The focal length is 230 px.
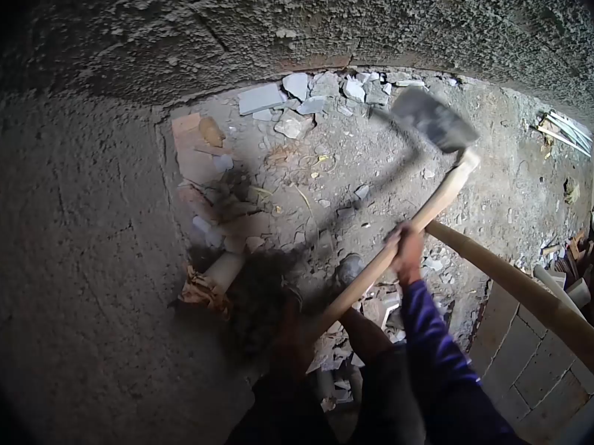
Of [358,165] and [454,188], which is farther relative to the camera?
[358,165]

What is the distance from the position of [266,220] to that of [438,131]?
0.59m

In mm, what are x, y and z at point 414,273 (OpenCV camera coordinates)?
(224, 99, 391)

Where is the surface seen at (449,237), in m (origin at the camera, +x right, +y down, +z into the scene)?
(0.455, 0.045, 0.576)

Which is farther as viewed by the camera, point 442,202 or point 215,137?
point 215,137

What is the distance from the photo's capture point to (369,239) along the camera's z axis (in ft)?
2.70

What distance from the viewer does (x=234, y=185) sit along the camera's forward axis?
75.9 cm

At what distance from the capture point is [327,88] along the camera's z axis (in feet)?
2.02

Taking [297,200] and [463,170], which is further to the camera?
[297,200]

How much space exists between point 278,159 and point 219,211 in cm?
27.6

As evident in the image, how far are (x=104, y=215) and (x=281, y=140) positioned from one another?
57.7 centimetres

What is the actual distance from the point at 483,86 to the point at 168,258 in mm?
1286

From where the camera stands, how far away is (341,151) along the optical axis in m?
0.73

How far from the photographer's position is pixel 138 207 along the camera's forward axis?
51.5cm

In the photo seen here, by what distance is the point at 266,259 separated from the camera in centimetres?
86.4

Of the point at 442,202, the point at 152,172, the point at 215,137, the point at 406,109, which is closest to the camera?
the point at 442,202

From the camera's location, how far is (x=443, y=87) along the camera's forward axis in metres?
0.59

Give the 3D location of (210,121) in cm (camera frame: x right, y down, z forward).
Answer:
(-29.5, -33.7, 67.5)

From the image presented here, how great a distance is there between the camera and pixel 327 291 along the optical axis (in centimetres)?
89.1

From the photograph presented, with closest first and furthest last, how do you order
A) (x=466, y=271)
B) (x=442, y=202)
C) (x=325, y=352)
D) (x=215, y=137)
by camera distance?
(x=442, y=202) < (x=215, y=137) < (x=466, y=271) < (x=325, y=352)

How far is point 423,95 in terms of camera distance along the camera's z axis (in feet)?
1.37

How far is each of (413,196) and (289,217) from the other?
445mm

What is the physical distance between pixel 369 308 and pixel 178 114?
106.5 centimetres
